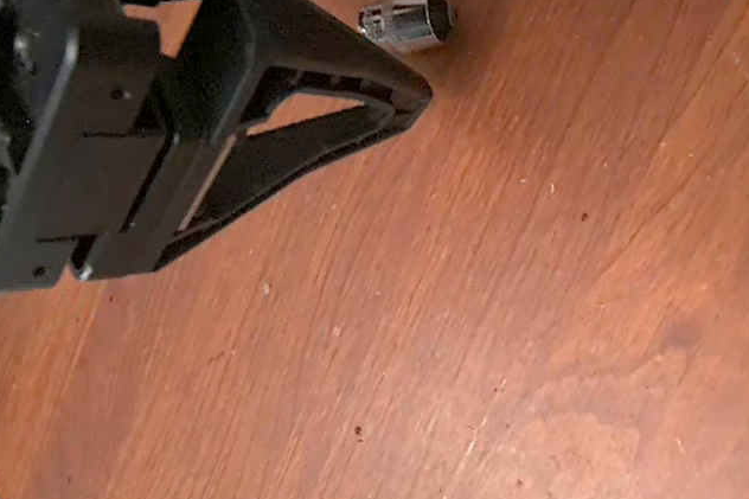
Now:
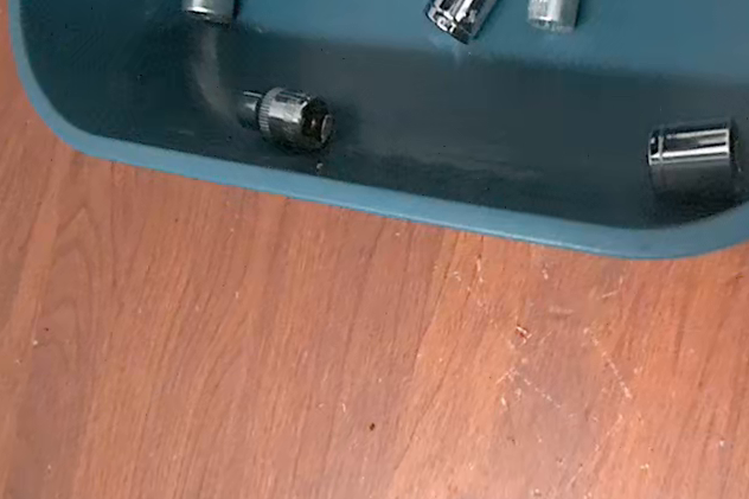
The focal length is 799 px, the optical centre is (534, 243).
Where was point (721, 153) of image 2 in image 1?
out of view
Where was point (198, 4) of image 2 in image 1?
out of view
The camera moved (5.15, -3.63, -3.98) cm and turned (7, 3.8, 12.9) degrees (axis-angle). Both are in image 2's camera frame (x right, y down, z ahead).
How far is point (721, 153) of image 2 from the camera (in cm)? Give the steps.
In image 1: out of view, so can't triangulate
Depth by eye ≈ 19.3 cm
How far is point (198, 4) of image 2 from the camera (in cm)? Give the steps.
In image 1: out of view, so can't triangulate
Depth by eye ≈ 27.0 cm
